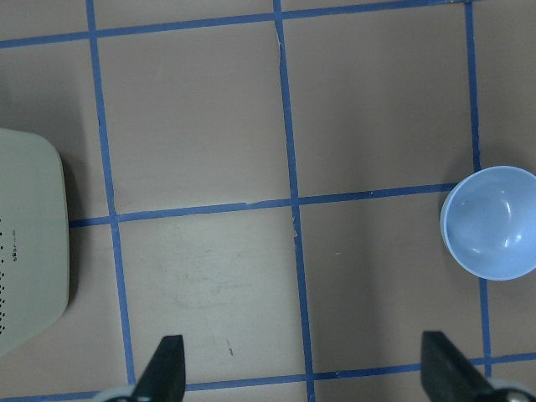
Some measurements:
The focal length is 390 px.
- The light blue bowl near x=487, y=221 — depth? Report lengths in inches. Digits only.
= 19.7
